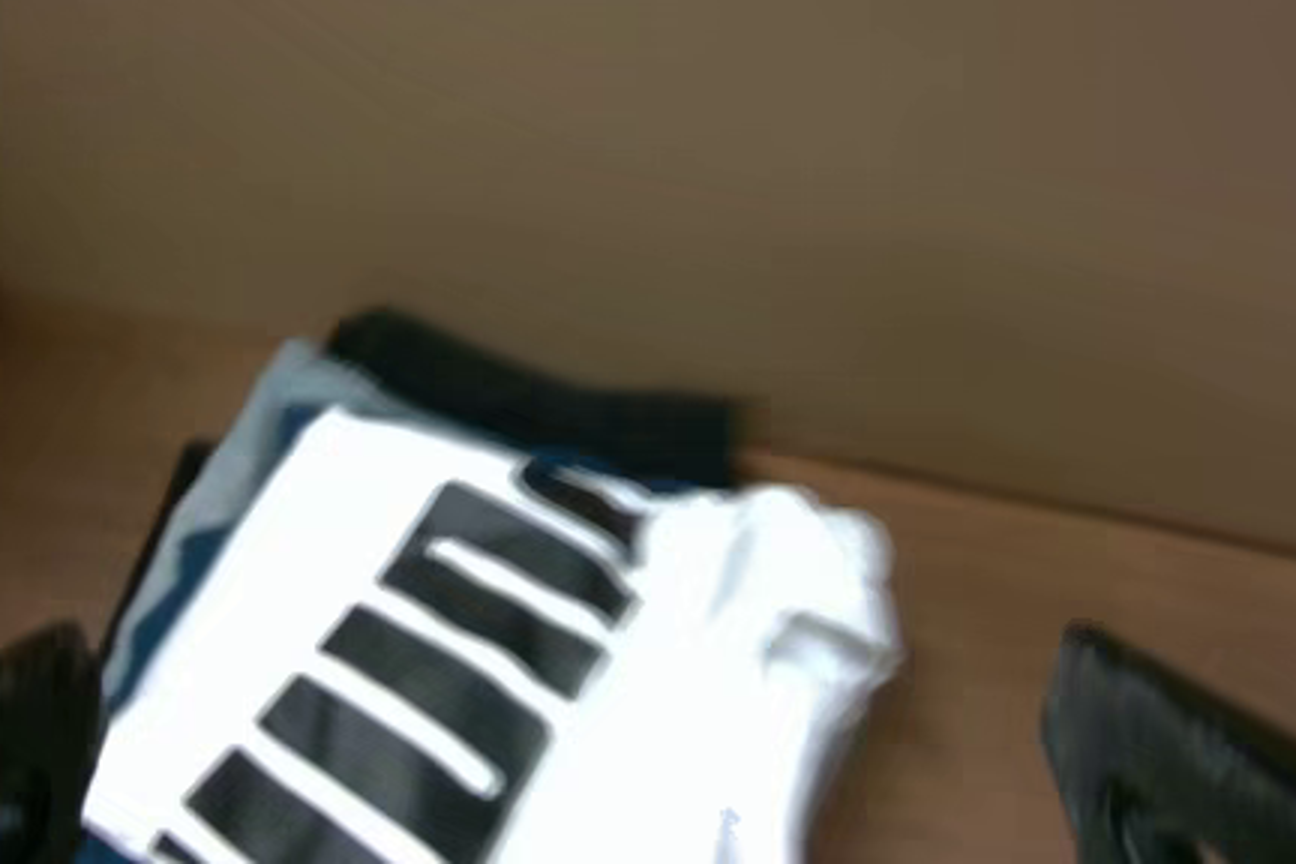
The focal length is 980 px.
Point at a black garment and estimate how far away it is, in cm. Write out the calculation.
Location: (661, 433)
Edges: (328, 344), (733, 454)
Apparent size = √((733 - 328)² + (454 - 344)²) = 420 px
Physical size ≈ 21.4 cm
Depth = focal length · physical size / apparent size = 980 · 21.4 / 420 = 49.9 cm
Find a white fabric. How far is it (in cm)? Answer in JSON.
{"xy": [703, 727], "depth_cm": 30.1}
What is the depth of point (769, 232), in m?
0.40
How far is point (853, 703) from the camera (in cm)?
34.0
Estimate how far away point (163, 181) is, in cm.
46.7
